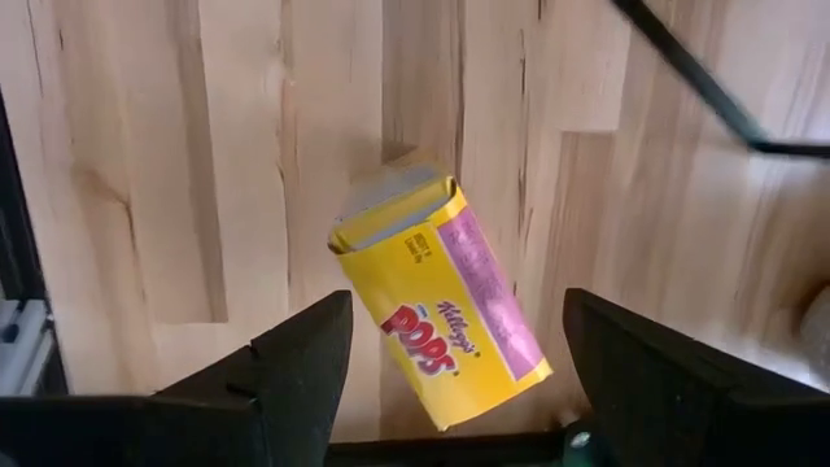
I need the offset from my fingertips to the yellow box @ column 407, row 241 along my own left/right, up/down and forward/back axes. Report lengths in centimetres.
1.5 cm to the left / 1.2 cm up / 1.3 cm forward.
